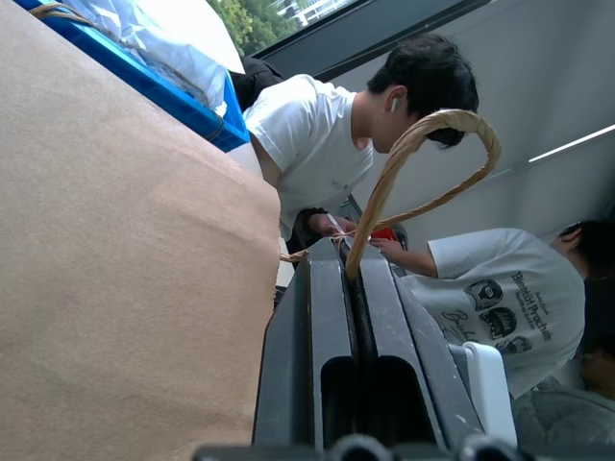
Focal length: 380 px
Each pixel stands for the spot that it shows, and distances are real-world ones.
[request] How far do you reckon point (424,63) is from point (93,49)? A rough figure will do.
[reply] 656 millimeters.
[request] Would point (259,124) be farther from the viewpoint than point (150,60)? Reply YES or NO.
[reply] YES.
[request] Out of point (353,374) and point (93,49), which one is the farther away?
[reply] Point (93,49).
[request] What's the z-distance of point (342,308) from the camera? A rough figure will do.
[reply] 68 millimeters.
[request] What's the range from the camera to point (424,63)? A rough figure will do.
[reply] 774 millimeters.
